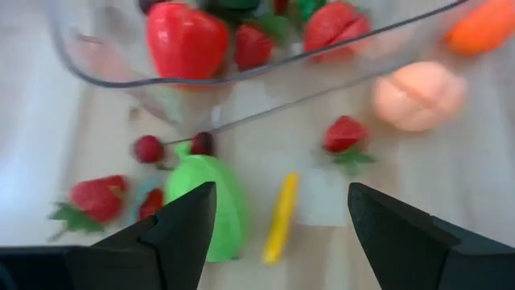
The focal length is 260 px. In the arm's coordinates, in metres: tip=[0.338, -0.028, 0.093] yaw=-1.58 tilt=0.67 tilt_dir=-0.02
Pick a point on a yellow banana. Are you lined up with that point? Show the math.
Yellow banana: at (286, 202)
Spot straight below the gripper: (273, 210)
Offset right in the image ~ 0.010 m
Offset up in the image ~ 0.006 m
Image right, in the arm's axes = (cos(yaw), sin(yaw)) = (cos(-1.58), sin(-1.58)) = (-0.009, -1.000)
Image up, in the arm's axes = (-sin(yaw), cos(yaw)) = (1.000, -0.009)
Move = offset right * image right + offset up * image up = 0.010 * (-0.009, -1.000) + 0.006 * (1.000, -0.009) = (0.006, -0.010) m
Target = tip + move = (0.338, -0.028) + (0.006, -0.010) = (0.344, -0.038) m
Length of the move = sqrt(0.006**2 + (-0.010)**2) = 0.012 m
Lined up (within 0.02 m)? 0.012 < 0.02, so yes
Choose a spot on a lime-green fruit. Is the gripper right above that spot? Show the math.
Lime-green fruit: at (201, 168)
Spot straight below the gripper: (273, 210)
Offset right in the image ~ -0.046 m
Offset up in the image ~ 0.024 m
Image right, in the arm's axes = (cos(yaw), sin(yaw)) = (cos(-1.58), sin(-1.58)) = (-0.009, -1.000)
Image up, in the arm's axes = (-sin(yaw), cos(yaw)) = (1.000, -0.009)
Move = offset right * image right + offset up * image up = -0.046 * (-0.009, -1.000) + 0.024 * (1.000, -0.009) = (0.024, 0.046) m
Target = tip + move = (0.338, -0.028) + (0.024, 0.046) = (0.362, 0.018) m
Length of the move = sqrt(0.024**2 + 0.046**2) = 0.052 m
Lined up (within 0.02 m)? 0.052 >= 0.02, so no
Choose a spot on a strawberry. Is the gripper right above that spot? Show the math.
Strawberry: at (254, 44)
Spot straight below the gripper: (273, 210)
Offset right in the image ~ -0.013 m
Offset up in the image ~ 0.117 m
Image right, in the arm's axes = (cos(yaw), sin(yaw)) = (cos(-1.58), sin(-1.58)) = (-0.009, -1.000)
Image up, in the arm's axes = (-sin(yaw), cos(yaw)) = (1.000, -0.009)
Move = offset right * image right + offset up * image up = -0.013 * (-0.009, -1.000) + 0.117 * (1.000, -0.009) = (0.117, 0.012) m
Target = tip + move = (0.338, -0.028) + (0.117, 0.012) = (0.455, -0.016) m
Length of the move = sqrt(0.117**2 + 0.012**2) = 0.118 m
Lined up (within 0.02 m)? 0.118 >= 0.02, so no
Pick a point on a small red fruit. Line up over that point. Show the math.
Small red fruit: at (149, 148)
Spot straight below the gripper: (273, 210)
Offset right in the image ~ -0.089 m
Offset up in the image ~ 0.042 m
Image right, in the arm's axes = (cos(yaw), sin(yaw)) = (cos(-1.58), sin(-1.58)) = (-0.009, -1.000)
Image up, in the arm's axes = (-sin(yaw), cos(yaw)) = (1.000, -0.009)
Move = offset right * image right + offset up * image up = -0.089 * (-0.009, -1.000) + 0.042 * (1.000, -0.009) = (0.043, 0.089) m
Target = tip + move = (0.338, -0.028) + (0.043, 0.089) = (0.381, 0.061) m
Length of the move = sqrt(0.043**2 + 0.089**2) = 0.099 m
Already lined up (within 0.02 m)? 0.099 >= 0.02, so no
